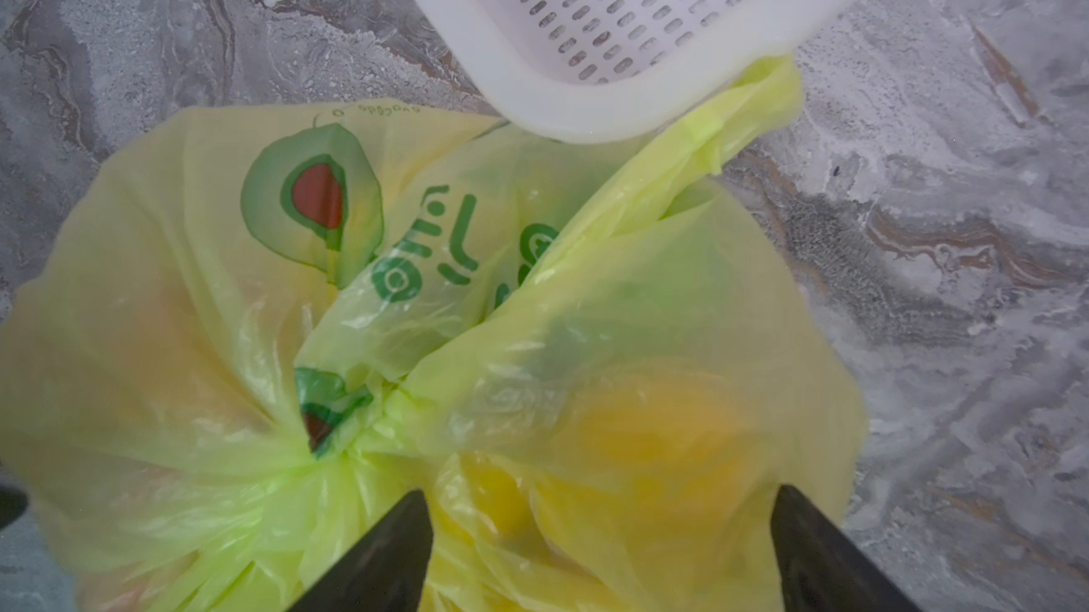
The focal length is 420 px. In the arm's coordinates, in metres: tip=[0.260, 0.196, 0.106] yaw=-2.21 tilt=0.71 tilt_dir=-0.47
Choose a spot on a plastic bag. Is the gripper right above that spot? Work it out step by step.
Plastic bag: pixel (344, 305)
Going straight down, the gripper lands at: (597, 501)
Error right in the image ~ -0.063 m
Error up in the image ~ 0.045 m
Image right, in the arm's axes = (cos(yaw), sin(yaw)) = (cos(-2.21), sin(-2.21)) = (-0.597, -0.803)
Image up, in the arm's axes = (-sin(yaw), cos(yaw)) = (0.803, -0.597)
Move = error right * image right + error up * image up = -0.063 * (-0.597, -0.803) + 0.045 * (0.803, -0.597) = (0.074, 0.024) m
New position = tip + move = (0.260, 0.196) + (0.074, 0.024) = (0.334, 0.220) m
Distance to move = sqrt(0.074**2 + 0.024**2) = 0.078 m
Lined up (within 0.02 m)? 0.078 >= 0.02, so no
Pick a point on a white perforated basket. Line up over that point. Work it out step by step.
White perforated basket: pixel (600, 16)
Going straight down, the gripper lands at: (597, 501)
Error right in the image ~ -0.008 m
Error up in the image ~ 0.202 m
Image right, in the arm's axes = (cos(yaw), sin(yaw)) = (cos(-2.21), sin(-2.21)) = (-0.597, -0.803)
Image up, in the arm's axes = (-sin(yaw), cos(yaw)) = (0.803, -0.597)
Move = error right * image right + error up * image up = -0.008 * (-0.597, -0.803) + 0.202 * (0.803, -0.597) = (0.167, -0.114) m
New position = tip + move = (0.260, 0.196) + (0.167, -0.114) = (0.427, 0.082) m
Distance to move = sqrt(0.167**2 + (-0.114)**2) = 0.202 m
Lined up to begin with (within 0.02 m)? 0.202 >= 0.02, so no
